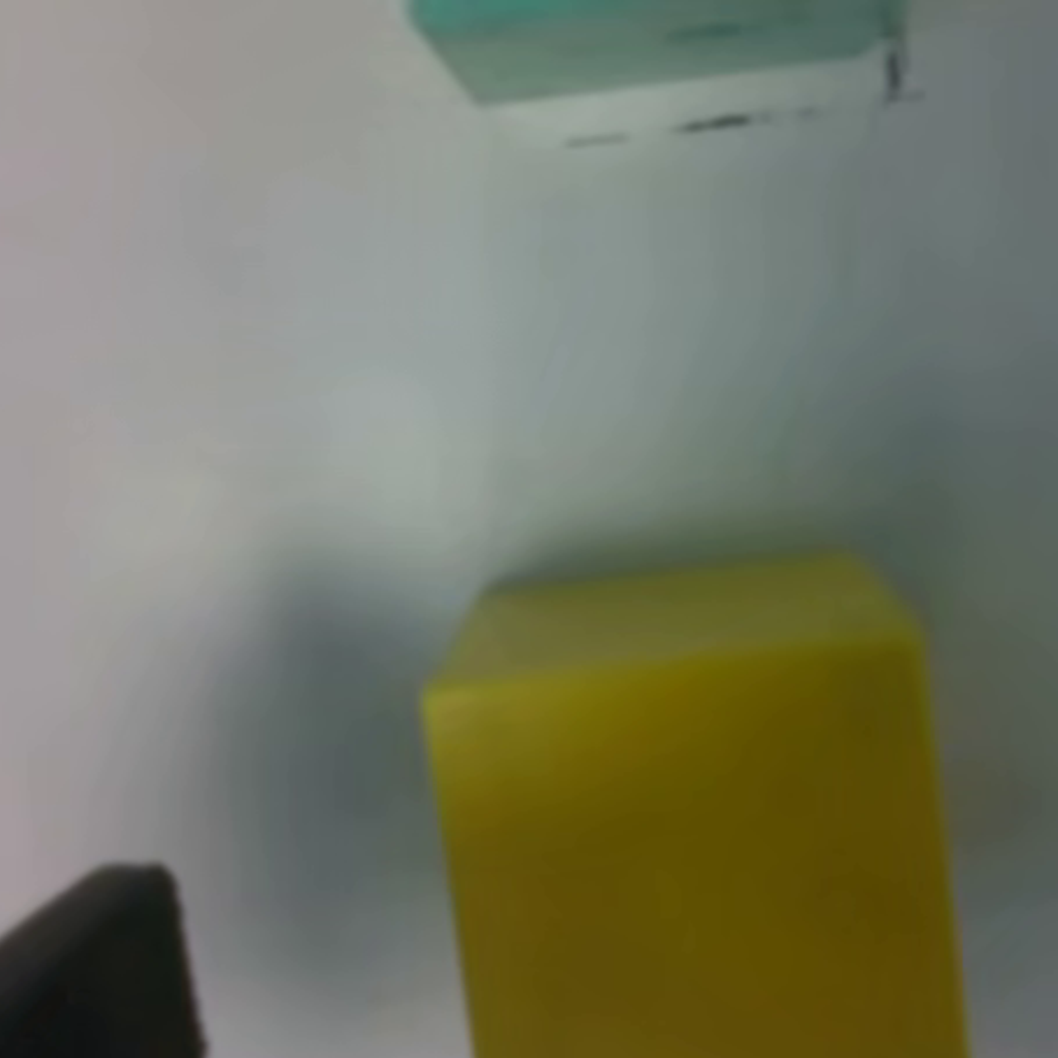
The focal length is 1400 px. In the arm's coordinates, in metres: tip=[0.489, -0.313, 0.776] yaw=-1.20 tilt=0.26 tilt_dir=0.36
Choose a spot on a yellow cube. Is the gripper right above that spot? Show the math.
Yellow cube: at (698, 840)
Spot straight below the gripper: (714, 926)
Error right in the image ≈ -0.002 m
Error up in the image ≈ 0.009 m
Image right, in the arm's axes = (cos(yaw), sin(yaw)) = (cos(-1.20), sin(-1.20)) = (0.362, -0.932)
Image up, in the arm's axes = (-sin(yaw), cos(yaw)) = (0.932, 0.362)
Move = error right · image right + error up · image up = -0.002 · (0.362, -0.932) + 0.009 · (0.932, 0.362) = (0.008, 0.005) m
Goal = tip + move = (0.489, -0.313) + (0.008, 0.005) = (0.497, -0.308) m
Length of the move = √(0.008² + 0.005²) = 0.009 m
Lined up (within 0.02 m)? 0.009 < 0.02, so yes
